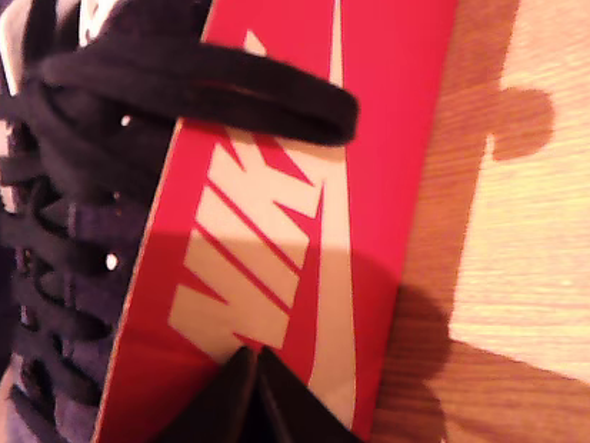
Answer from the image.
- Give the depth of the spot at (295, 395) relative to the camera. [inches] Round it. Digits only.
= 4
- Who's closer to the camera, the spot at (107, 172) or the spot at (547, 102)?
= spot at (107, 172)
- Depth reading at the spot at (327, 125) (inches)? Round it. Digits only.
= 5
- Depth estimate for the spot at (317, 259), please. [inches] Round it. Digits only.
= 6
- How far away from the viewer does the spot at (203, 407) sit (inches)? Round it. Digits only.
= 4
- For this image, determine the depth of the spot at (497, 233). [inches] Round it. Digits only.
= 7
